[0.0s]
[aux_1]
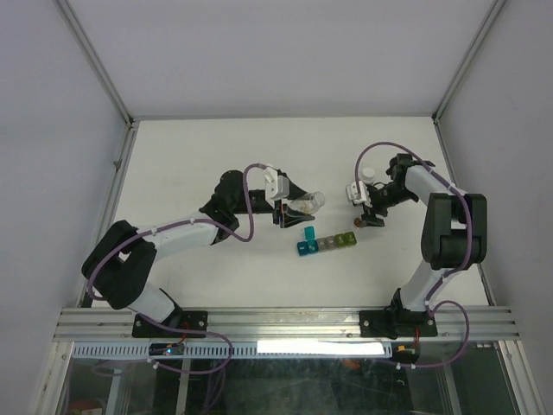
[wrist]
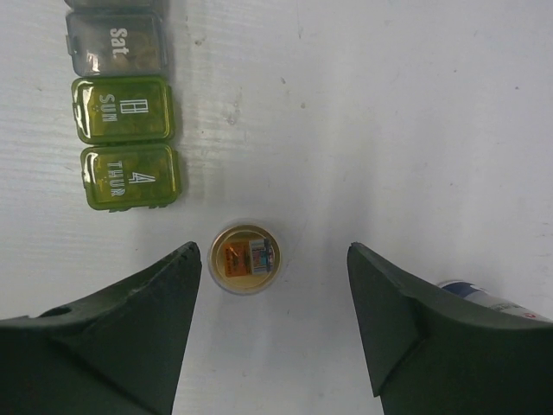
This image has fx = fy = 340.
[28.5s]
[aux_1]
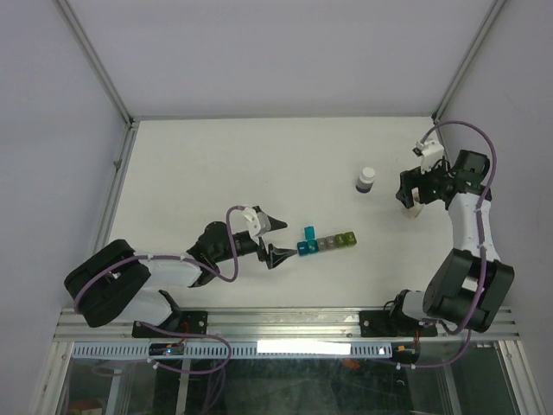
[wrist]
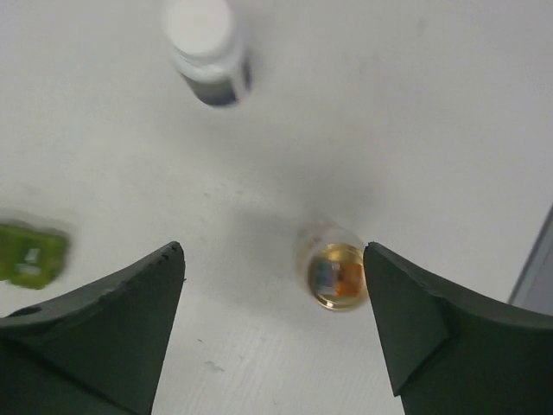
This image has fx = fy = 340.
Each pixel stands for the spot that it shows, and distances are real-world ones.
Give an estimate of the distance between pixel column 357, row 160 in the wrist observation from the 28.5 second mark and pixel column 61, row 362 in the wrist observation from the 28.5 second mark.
24.6 centimeters
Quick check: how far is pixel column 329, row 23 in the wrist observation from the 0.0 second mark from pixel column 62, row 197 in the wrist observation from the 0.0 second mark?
16.6 centimeters
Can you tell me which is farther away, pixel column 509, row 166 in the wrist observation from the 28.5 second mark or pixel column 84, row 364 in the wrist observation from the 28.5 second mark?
pixel column 509, row 166 in the wrist observation from the 28.5 second mark
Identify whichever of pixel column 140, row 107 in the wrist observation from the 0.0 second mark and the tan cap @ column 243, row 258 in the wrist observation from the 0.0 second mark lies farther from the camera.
the tan cap @ column 243, row 258 in the wrist observation from the 0.0 second mark
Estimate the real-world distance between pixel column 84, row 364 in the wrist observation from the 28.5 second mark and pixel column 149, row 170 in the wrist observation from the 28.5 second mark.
22.0 centimeters
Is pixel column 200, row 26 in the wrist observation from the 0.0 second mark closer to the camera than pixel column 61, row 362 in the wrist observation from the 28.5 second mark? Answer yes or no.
no
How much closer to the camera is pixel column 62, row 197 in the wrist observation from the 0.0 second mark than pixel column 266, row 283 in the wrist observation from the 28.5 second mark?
10.6 centimeters
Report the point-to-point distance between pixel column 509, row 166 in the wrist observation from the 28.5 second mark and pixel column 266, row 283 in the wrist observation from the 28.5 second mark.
22.4 centimeters
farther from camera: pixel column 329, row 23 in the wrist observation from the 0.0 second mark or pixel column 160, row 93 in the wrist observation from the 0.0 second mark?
pixel column 329, row 23 in the wrist observation from the 0.0 second mark
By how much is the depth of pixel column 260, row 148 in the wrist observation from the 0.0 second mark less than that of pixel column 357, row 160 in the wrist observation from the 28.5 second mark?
9.5 centimeters
